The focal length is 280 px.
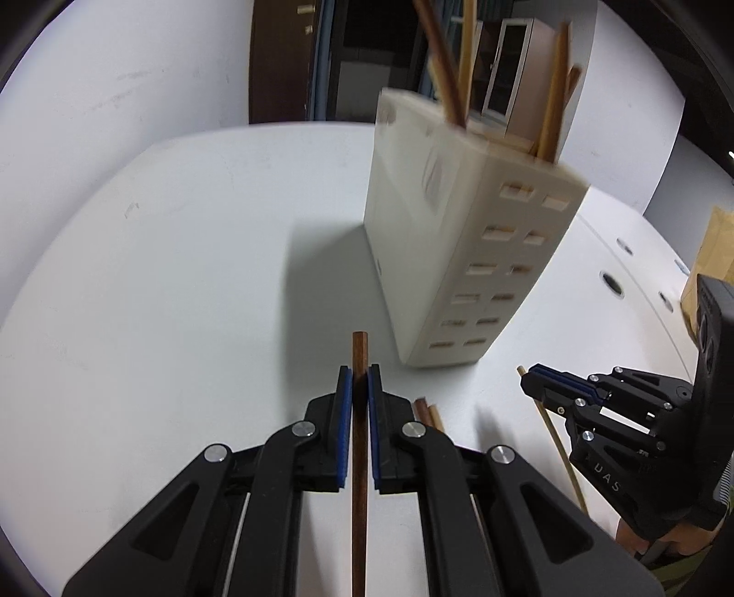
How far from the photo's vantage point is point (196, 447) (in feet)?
0.496

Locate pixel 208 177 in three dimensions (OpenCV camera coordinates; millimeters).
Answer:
(-268, -227, 400)

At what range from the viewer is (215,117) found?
109.7 centimetres

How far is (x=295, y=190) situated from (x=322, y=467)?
1.262ft

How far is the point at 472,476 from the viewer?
0.205 ft

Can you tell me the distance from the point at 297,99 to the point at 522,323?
2.137 metres

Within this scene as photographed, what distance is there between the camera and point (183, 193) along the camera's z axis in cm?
36.0

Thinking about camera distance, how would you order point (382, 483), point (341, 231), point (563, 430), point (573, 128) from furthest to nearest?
point (573, 128) > point (341, 231) > point (563, 430) > point (382, 483)

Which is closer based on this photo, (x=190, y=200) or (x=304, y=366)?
(x=304, y=366)

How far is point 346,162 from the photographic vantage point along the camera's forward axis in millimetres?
469

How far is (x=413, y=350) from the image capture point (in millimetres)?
194

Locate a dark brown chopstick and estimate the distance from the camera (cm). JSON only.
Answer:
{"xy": [359, 450], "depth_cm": 10.9}

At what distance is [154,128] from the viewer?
610mm

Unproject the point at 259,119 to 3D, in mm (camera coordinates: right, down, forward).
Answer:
(-778, -1410, 1672)

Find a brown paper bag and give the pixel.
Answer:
(711,257)

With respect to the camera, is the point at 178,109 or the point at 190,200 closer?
the point at 190,200

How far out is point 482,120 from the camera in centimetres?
187.7

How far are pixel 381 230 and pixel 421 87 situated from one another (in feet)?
9.360

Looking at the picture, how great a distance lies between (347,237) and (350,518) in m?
0.272
